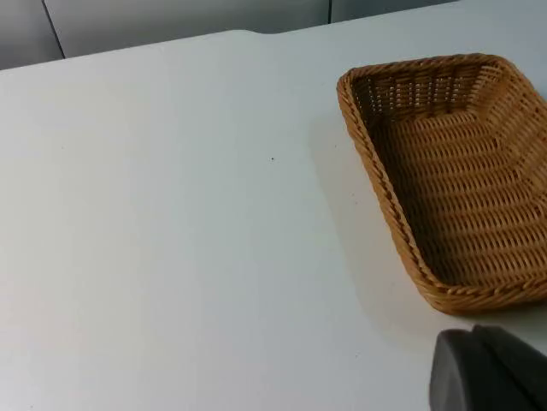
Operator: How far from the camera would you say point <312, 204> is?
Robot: approximately 52.4 cm
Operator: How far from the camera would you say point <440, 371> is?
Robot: approximately 11.5 cm
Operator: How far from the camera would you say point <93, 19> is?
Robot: approximately 70.7 cm
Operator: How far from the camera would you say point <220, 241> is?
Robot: approximately 49.4 cm
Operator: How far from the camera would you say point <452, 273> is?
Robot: approximately 45.9 cm
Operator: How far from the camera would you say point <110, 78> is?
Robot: approximately 66.9 cm
